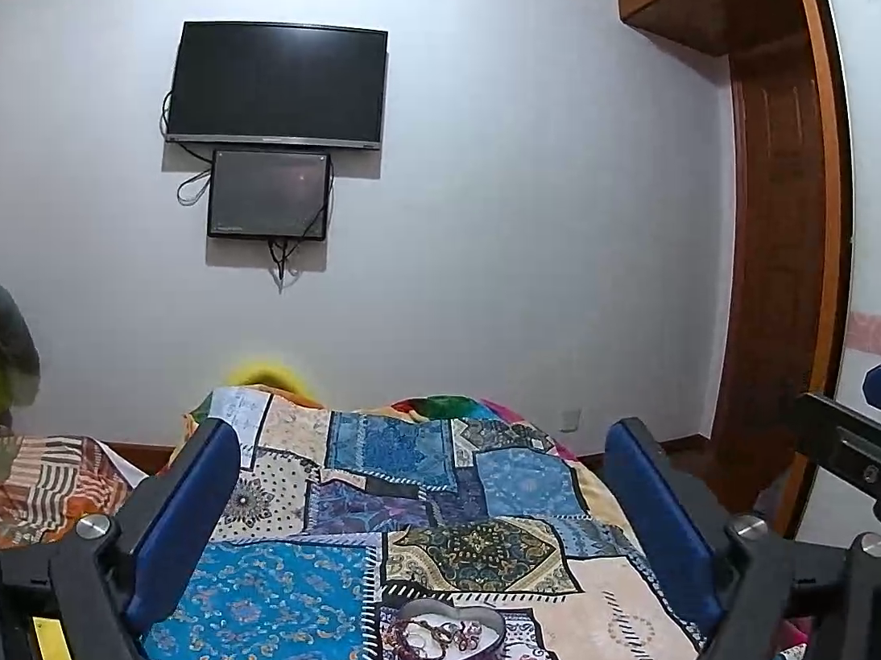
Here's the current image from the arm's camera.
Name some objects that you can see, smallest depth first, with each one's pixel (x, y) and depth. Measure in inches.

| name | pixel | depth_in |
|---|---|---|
| black flat-screen television | [234, 82] | 56.7 |
| small black monitor | [259, 193] | 58.9 |

